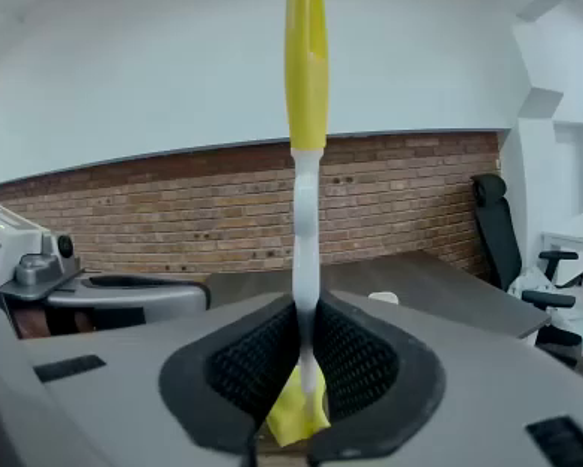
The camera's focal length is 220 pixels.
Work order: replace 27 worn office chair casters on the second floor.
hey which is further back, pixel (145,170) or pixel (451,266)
Pixel (145,170)
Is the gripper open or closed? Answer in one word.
Closed
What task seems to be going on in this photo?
The gripper seems to be holding or handling a long tool with a yellow handle and a white shaft.
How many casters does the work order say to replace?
27 casters
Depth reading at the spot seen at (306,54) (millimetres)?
68 millimeters
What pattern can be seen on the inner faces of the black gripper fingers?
The inner faces have a textured, grid-like pattern.
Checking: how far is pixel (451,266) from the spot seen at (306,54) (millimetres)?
1154 millimeters
